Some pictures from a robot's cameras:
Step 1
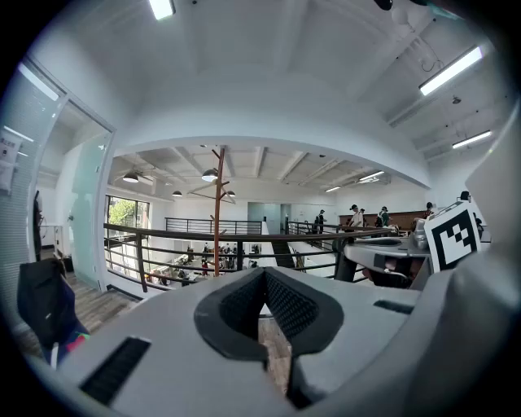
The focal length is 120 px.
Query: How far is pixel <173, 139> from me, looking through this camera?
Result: About 4.4 feet.
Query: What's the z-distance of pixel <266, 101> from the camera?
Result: About 4.9 feet.
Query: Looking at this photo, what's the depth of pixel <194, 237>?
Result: About 4.2 feet.
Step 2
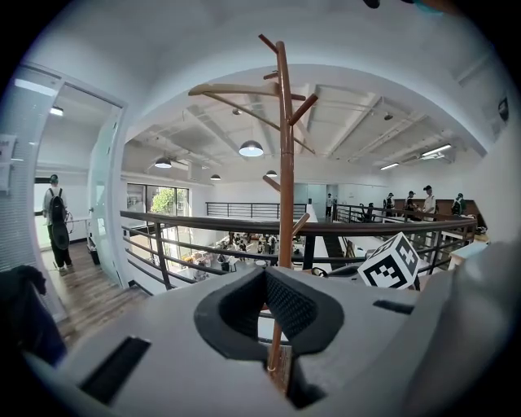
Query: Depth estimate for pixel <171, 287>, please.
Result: About 3.5 feet.
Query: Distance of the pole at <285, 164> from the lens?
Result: About 0.9 feet.
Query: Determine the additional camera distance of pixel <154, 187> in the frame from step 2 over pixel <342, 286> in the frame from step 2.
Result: About 14.1 feet.
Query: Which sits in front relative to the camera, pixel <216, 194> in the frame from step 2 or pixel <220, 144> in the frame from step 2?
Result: Pixel <220, 144> in the frame from step 2.
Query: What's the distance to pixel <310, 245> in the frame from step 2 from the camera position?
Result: About 2.4 feet.
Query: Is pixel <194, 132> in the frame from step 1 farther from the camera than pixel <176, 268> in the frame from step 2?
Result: No.
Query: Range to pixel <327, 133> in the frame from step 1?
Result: About 5.1 feet.
